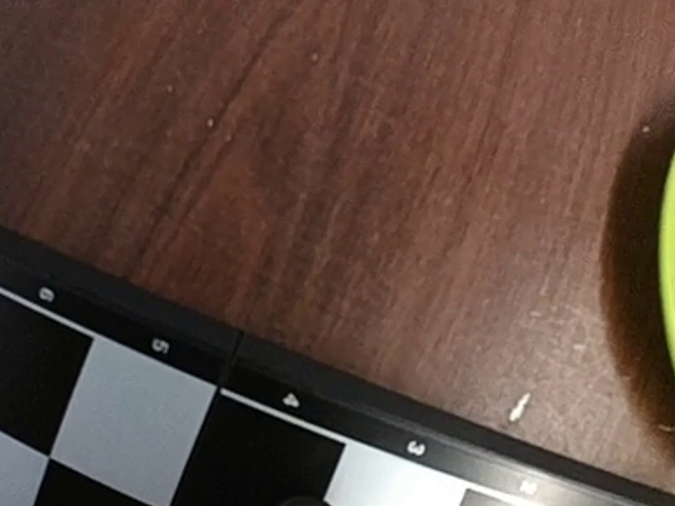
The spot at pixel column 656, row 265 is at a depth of 7 in.
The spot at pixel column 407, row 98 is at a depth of 7 in.
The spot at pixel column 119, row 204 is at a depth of 6 in.
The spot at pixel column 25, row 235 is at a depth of 5 in.
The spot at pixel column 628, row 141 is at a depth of 7 in.
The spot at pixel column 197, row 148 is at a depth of 6 in.
